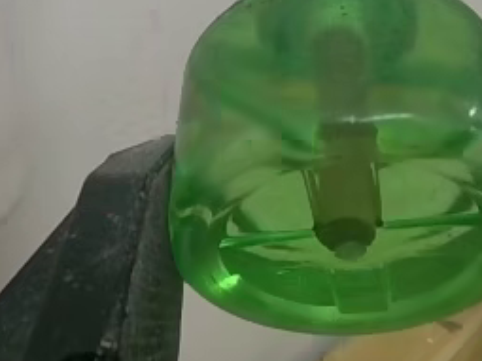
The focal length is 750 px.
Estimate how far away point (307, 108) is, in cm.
7.6
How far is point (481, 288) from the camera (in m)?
0.084
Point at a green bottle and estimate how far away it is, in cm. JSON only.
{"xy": [354, 184], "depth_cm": 7.7}
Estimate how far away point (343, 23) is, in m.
0.084
